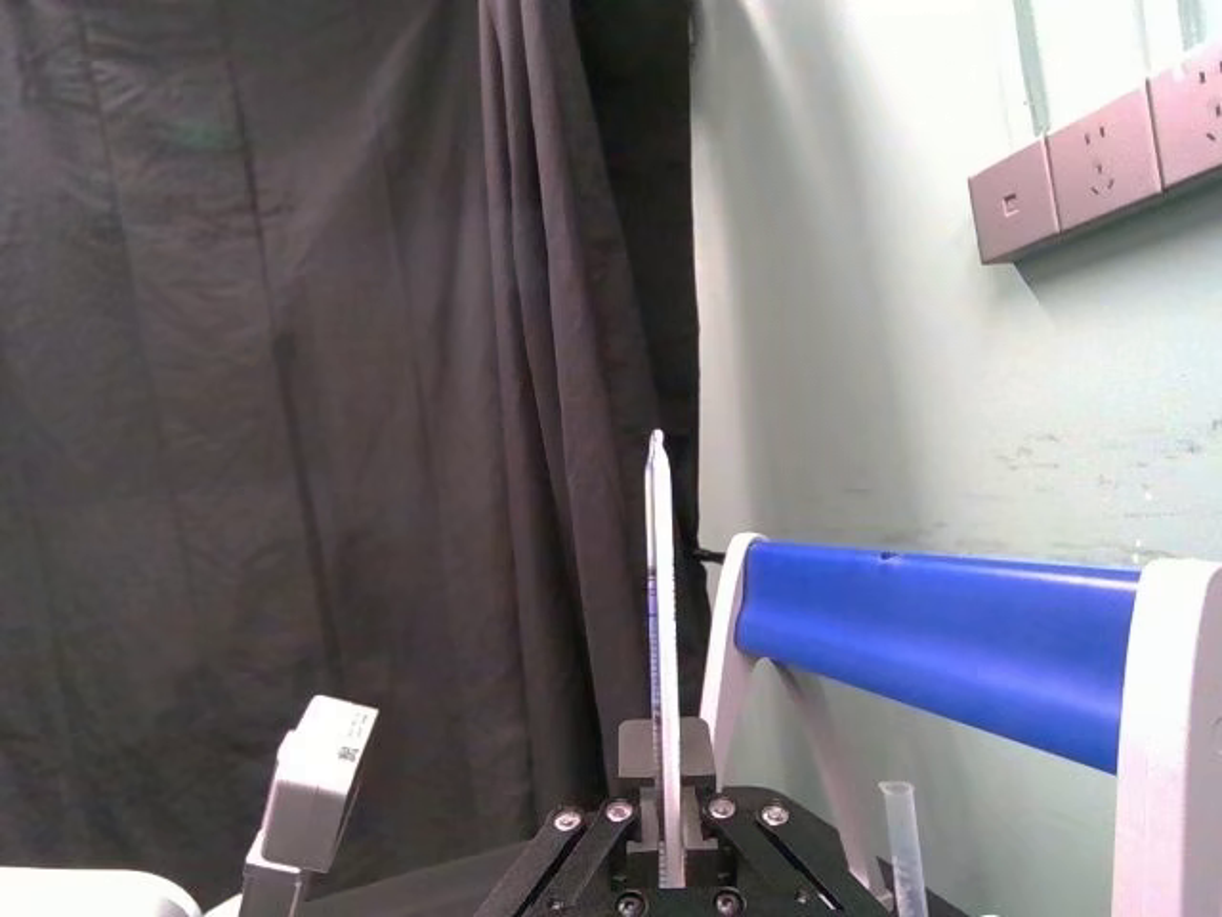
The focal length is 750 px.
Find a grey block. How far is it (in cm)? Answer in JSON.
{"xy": [316, 767], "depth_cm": 23.4}
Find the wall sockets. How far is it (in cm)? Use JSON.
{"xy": [1106, 161], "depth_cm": 58.6}
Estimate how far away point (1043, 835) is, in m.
0.757
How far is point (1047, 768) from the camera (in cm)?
74.6
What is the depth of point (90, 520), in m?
1.067
